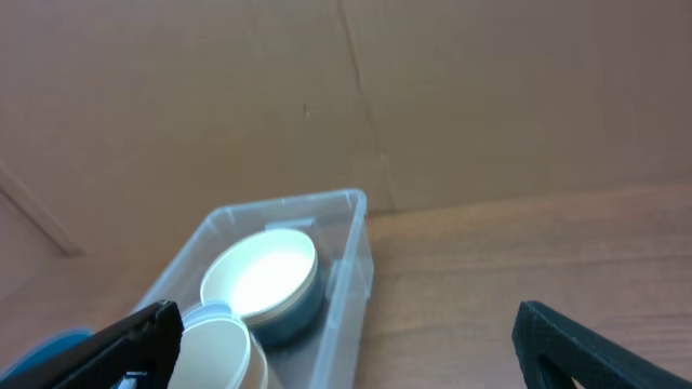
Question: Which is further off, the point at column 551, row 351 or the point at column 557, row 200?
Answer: point at column 557, row 200

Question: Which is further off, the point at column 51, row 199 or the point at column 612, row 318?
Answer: point at column 51, row 199

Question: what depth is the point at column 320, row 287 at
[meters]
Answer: 0.516

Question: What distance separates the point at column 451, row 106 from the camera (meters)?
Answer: 0.553

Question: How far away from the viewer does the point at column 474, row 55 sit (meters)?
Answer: 0.506

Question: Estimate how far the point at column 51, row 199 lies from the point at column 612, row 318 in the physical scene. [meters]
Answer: 1.090

